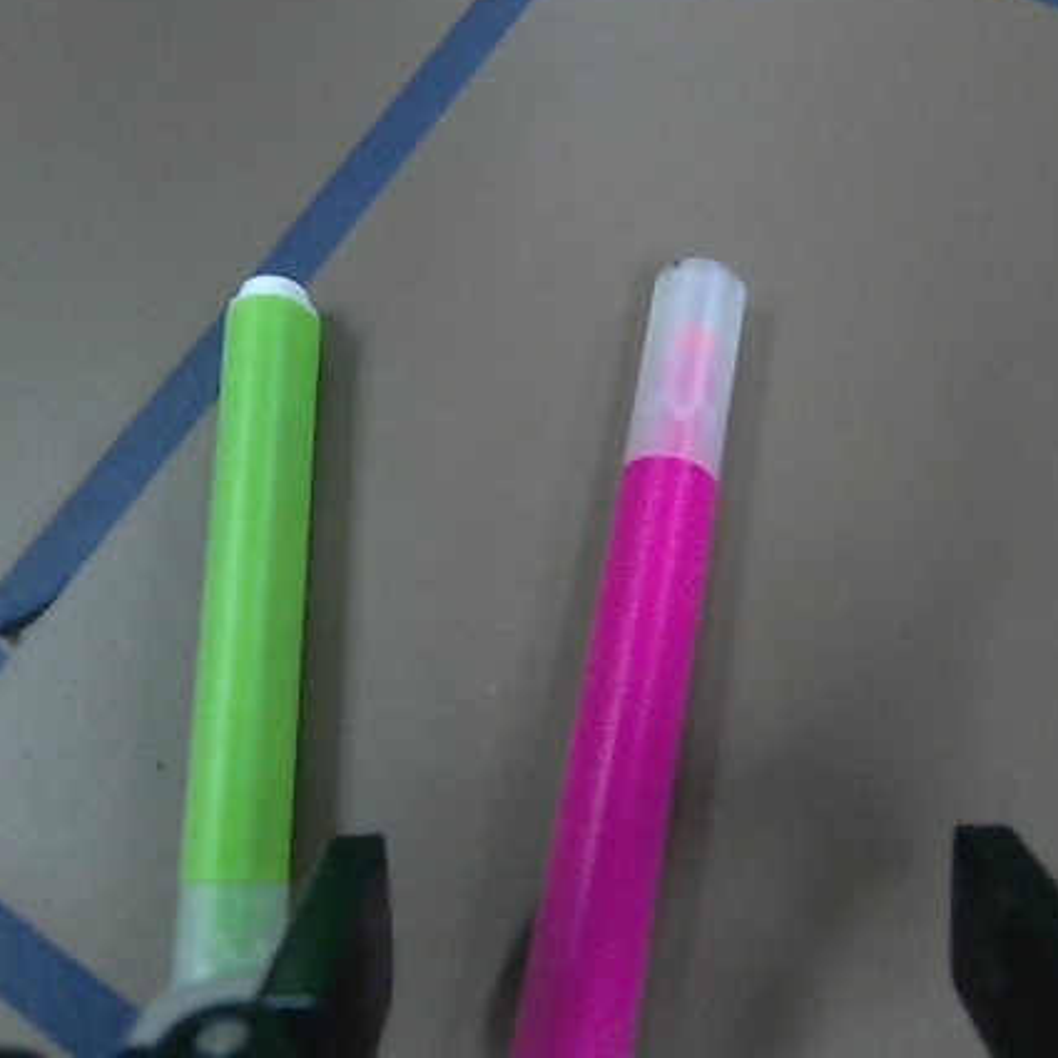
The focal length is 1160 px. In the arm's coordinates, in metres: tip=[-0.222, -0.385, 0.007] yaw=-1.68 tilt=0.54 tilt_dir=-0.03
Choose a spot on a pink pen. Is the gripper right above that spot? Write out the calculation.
Pink pen: at (628, 758)
Spot straight below the gripper: (665, 880)
Gap right in the image ≈ -0.005 m
Gap up in the image ≈ 0.017 m
Image right, in the arm's axes = (cos(yaw), sin(yaw)) = (cos(-1.68), sin(-1.68)) = (-0.109, -0.994)
Image up, in the arm's axes = (-sin(yaw), cos(yaw)) = (0.994, -0.109)
Move = gap right · image right + gap up · image up = -0.005 · (-0.109, -0.994) + 0.017 · (0.994, -0.109) = (0.017, 0.003) m
Target = tip + move = (-0.222, -0.385) + (0.017, 0.003) = (-0.205, -0.382) m
Length of the move = √(0.017² + 0.003²) = 0.017 m
Lined up (within 0.02 m)? 0.017 < 0.02, so yes
